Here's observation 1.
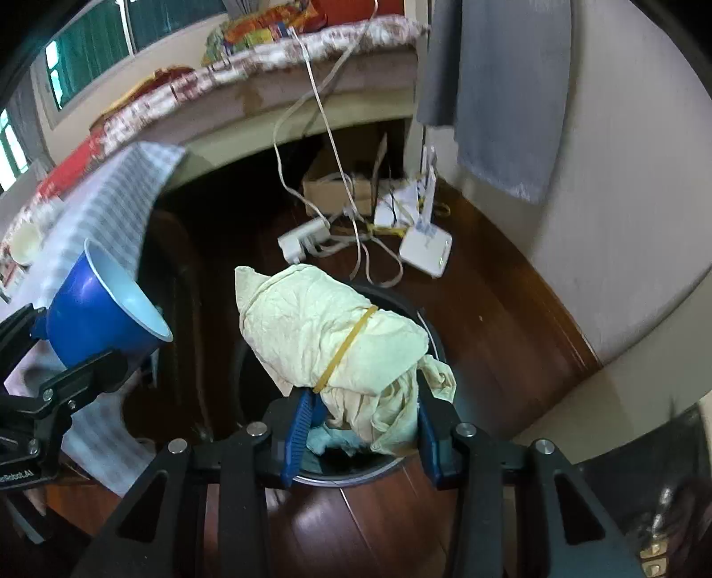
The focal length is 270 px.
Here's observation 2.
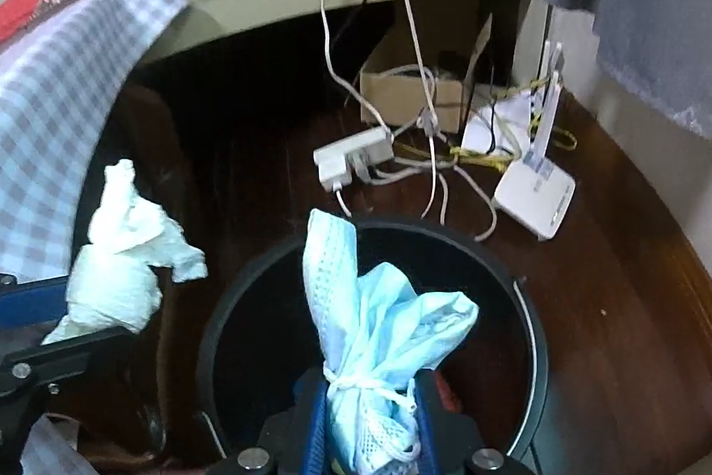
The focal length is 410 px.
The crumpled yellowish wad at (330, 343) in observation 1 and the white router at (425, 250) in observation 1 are 22.9 inches apart.
